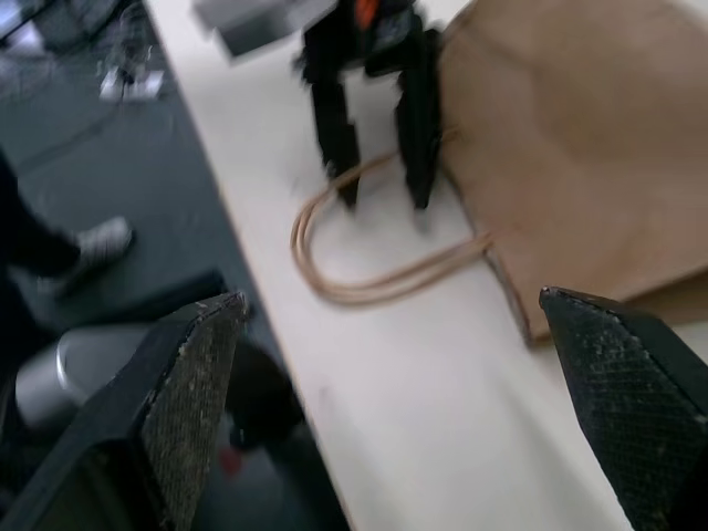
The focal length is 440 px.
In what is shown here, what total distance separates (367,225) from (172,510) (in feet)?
0.614

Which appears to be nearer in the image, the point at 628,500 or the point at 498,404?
the point at 628,500

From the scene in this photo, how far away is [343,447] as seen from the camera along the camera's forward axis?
184 millimetres

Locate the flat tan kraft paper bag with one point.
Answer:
[575, 144]

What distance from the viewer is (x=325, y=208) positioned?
24.7 centimetres

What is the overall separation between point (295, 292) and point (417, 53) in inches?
5.04

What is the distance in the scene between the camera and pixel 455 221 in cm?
23.2

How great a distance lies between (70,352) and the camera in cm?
34.8

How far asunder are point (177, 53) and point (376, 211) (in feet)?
0.757

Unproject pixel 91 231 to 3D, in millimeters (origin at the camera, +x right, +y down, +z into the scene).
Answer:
(-660, -94, 1112)

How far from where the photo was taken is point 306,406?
0.195 meters

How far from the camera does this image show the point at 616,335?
74 millimetres

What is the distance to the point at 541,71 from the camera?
0.777 feet

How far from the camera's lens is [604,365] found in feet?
0.252

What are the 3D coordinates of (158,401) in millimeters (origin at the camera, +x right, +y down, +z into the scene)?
(-27, 19, 61)

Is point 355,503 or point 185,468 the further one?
point 355,503

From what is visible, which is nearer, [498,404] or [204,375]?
[204,375]

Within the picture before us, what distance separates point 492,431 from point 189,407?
145mm
